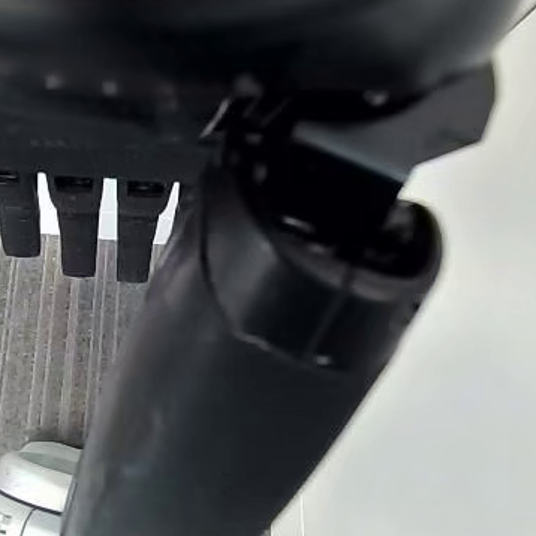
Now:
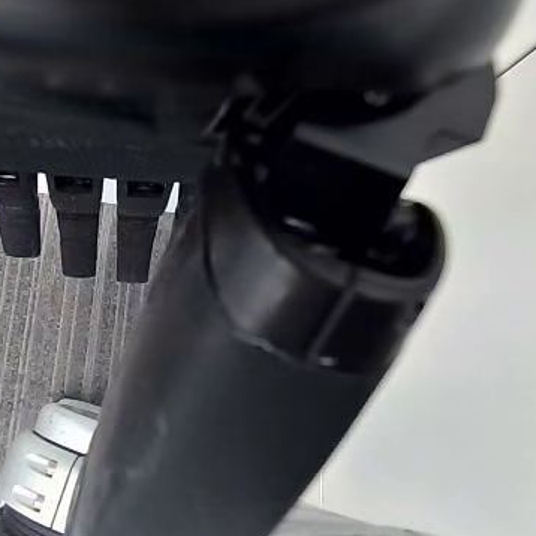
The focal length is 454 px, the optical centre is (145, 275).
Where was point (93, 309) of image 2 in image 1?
[68, 342]
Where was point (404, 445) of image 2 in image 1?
[370, 459]
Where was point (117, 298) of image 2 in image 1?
[91, 331]
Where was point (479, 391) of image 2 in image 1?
[429, 400]
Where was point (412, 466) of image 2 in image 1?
[378, 480]
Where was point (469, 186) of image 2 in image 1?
hidden
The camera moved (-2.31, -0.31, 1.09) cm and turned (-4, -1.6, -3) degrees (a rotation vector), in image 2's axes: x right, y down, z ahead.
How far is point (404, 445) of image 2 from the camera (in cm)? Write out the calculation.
Same point in image 1: (370, 459)
Lens distortion: small
Corrected for the turn = (370, 459) rotated by (4, 1.6, 3) degrees = (371, 437)
Parallax in x = 371 - 404 = -33 px
Pixels from centre = 371 - 145 = 226 px
Depth = (focal length * move right - pixels from centre * move ahead) / parallax = (454 * (-2.31) - 226 * 1.09) / (-33) = (-1048.74 - 246.34) / (-33) = -1295.08 / (-33) = 39.2 cm
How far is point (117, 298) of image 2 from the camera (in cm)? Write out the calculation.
Same point in image 1: (91, 331)
Lens distortion: small
Corrected for the turn = (91, 331) rotated by (4, 1.6, 3) degrees = (102, 296)
Parallax in x = 102 - 117 = -15 px
Pixels from centre = 102 - 145 = -43 px
Depth = (focal length * move right - pixels from centre * move ahead) / parallax = (454 * (-2.31) - (-43) * 1.09) / (-15) = (-1048.74 - (-46.87)) / (-15) = -1001.87 / (-15) = 66.8 cm
